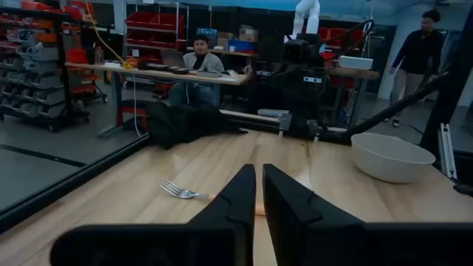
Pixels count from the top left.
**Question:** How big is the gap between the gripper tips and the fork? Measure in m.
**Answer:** 0.338 m

